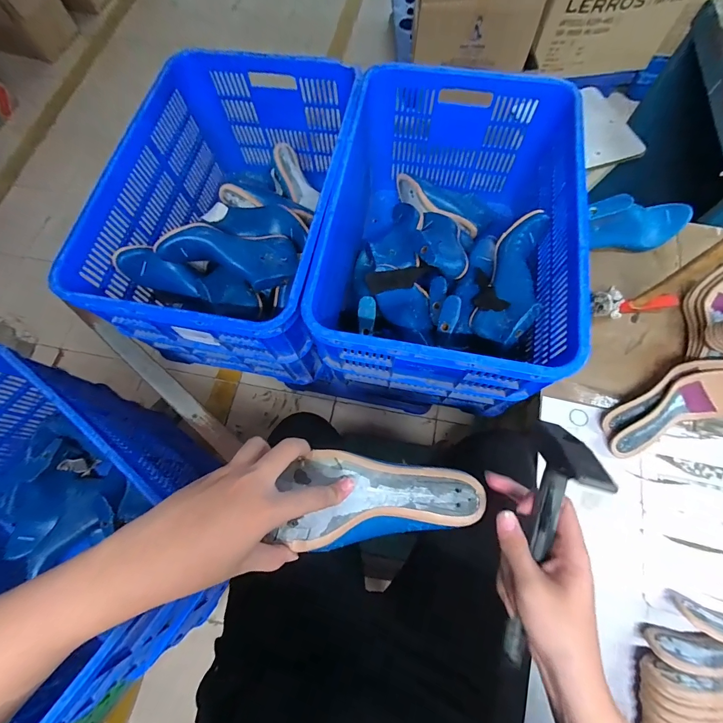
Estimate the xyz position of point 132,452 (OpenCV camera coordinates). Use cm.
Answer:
(-45.7, 18.2, 71.6)

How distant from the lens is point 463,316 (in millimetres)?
736

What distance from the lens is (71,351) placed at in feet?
5.636

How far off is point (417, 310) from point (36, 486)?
1019 mm

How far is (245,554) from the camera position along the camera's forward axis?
0.898 ft

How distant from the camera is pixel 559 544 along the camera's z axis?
323 millimetres

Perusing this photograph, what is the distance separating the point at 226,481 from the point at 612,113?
155.0 cm

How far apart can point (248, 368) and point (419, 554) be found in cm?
50.5

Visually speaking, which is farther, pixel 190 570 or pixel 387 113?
pixel 387 113

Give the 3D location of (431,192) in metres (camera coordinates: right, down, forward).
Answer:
(0.180, -0.432, 0.918)

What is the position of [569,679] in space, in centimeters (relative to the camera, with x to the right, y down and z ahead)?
(16.5, 25.3, 28.5)

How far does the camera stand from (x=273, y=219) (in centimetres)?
79.3

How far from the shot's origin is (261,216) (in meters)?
0.799

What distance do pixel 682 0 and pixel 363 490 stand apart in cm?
267.6

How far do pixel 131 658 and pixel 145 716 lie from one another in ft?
2.829

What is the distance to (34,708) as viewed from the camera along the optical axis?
2.024 ft

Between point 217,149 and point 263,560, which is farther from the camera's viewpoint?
point 217,149

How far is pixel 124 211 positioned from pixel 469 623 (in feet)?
2.997

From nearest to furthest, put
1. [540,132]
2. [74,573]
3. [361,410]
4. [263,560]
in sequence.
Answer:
[74,573] → [263,560] → [540,132] → [361,410]

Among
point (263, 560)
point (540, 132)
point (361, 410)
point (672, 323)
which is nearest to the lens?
point (263, 560)

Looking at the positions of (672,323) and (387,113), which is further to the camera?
(387,113)

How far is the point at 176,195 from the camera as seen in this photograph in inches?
33.11

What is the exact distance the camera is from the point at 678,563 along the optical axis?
533 mm
